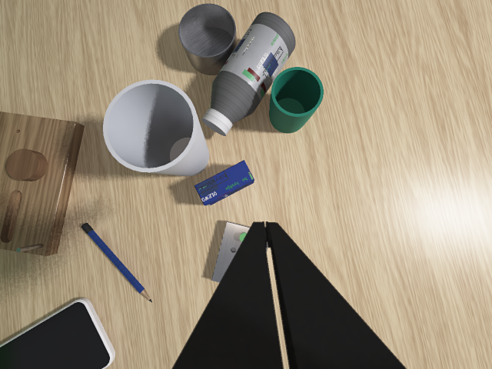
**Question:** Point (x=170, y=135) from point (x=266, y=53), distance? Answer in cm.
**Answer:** 12.8

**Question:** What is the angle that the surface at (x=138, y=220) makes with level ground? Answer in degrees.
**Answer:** 0

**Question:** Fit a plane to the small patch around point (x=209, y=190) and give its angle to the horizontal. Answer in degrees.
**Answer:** 0

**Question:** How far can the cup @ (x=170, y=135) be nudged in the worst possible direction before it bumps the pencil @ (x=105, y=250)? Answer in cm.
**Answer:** 10.9

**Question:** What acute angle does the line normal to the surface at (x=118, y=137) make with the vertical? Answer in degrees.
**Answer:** 84

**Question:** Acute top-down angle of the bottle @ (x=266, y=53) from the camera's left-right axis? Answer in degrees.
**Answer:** 58

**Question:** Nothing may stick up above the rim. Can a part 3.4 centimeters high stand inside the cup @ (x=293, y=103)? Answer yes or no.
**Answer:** Yes.

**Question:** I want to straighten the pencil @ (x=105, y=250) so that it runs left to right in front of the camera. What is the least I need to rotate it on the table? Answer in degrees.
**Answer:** 46

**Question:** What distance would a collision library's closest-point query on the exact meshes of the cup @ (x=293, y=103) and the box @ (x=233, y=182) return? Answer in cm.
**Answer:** 5.4

